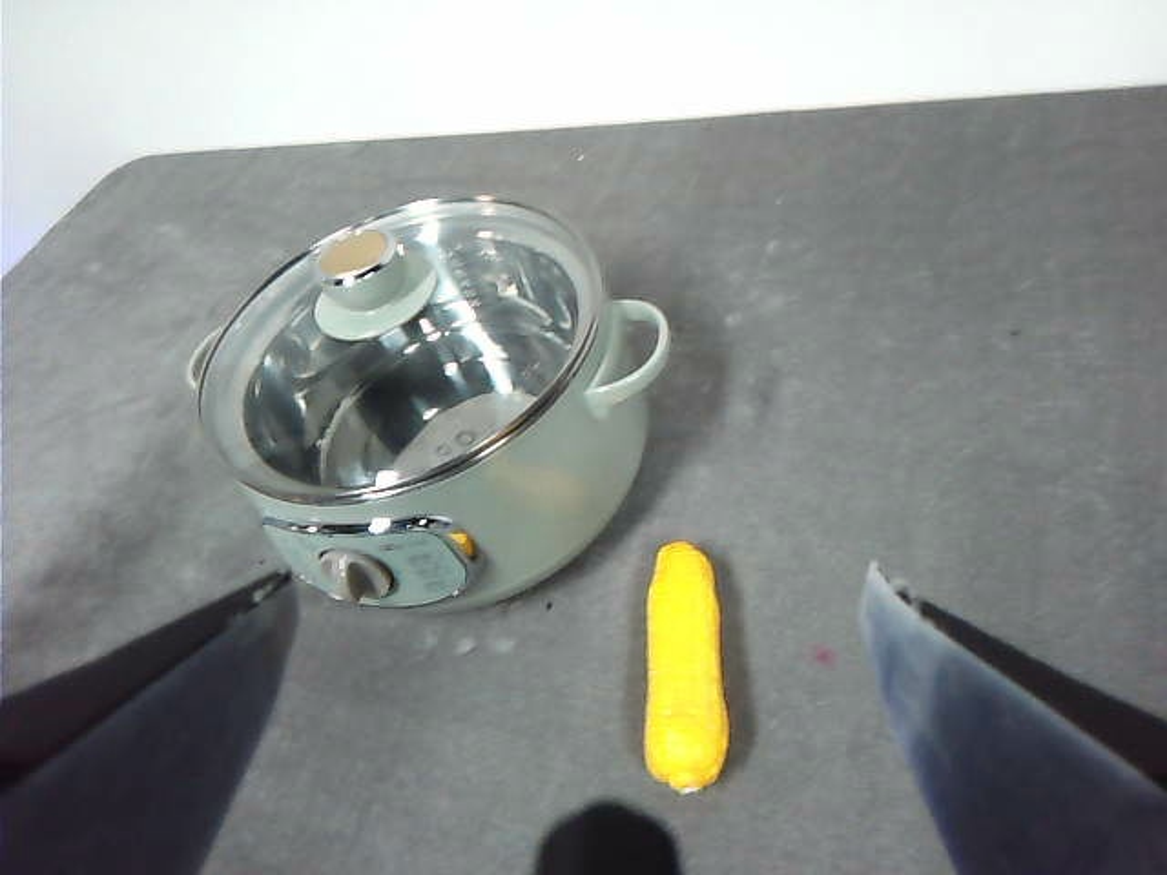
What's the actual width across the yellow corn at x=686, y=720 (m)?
Around 0.037 m across.
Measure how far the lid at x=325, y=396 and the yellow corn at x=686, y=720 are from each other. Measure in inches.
About 11.9 in, straight-line.
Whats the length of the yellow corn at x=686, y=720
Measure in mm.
130 mm.
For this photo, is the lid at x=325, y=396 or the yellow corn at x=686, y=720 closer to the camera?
Looks like the yellow corn.
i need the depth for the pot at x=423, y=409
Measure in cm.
I'd say 57.2 cm.
